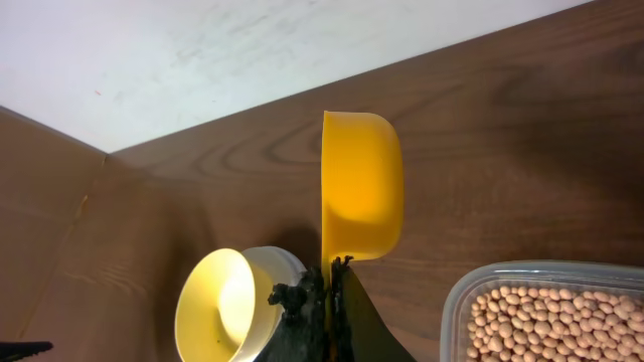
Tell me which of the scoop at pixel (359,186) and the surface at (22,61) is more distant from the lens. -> That would be the surface at (22,61).
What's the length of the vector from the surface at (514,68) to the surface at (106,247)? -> Just about 82.4 cm.
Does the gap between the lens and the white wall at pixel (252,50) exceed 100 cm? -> no
